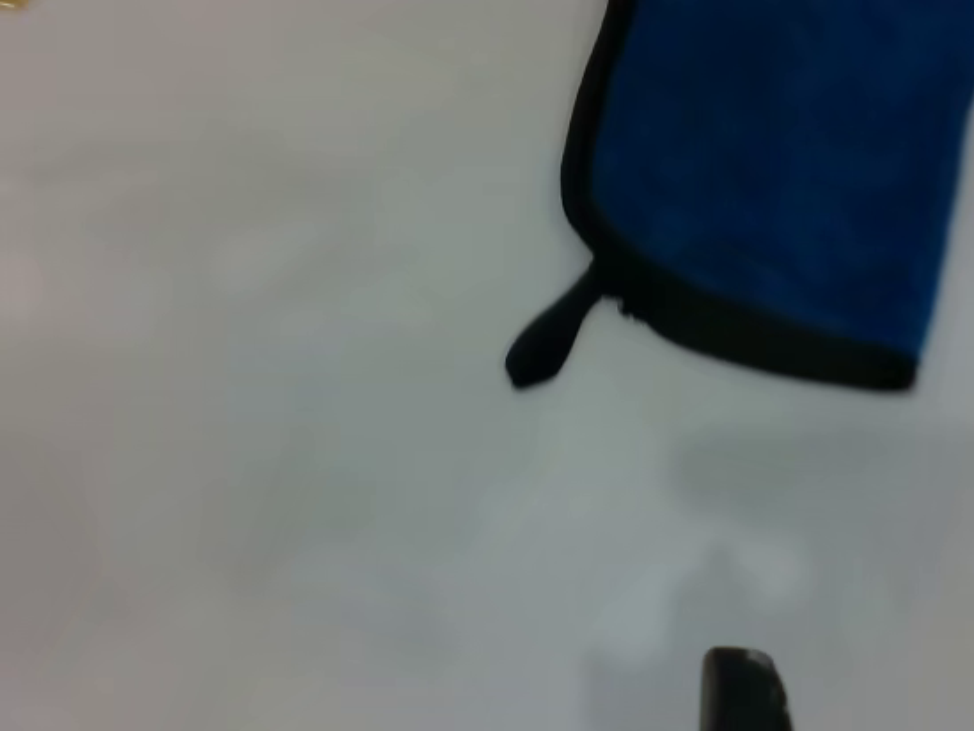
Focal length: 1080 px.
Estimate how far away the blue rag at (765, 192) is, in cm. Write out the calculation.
Actual size ~ 11.5 cm
Opposite edges: (561, 190), (955, 194)
Size in the image = sqrt((955 - 561)**2 + (194 - 190)**2) = 394 px
Distance from the camera = focal length * actual size / size in the image = 1080 * 11.5 / 394 = 31.5 cm
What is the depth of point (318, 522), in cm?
32.4
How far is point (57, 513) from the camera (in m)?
0.329
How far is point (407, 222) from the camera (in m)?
0.330
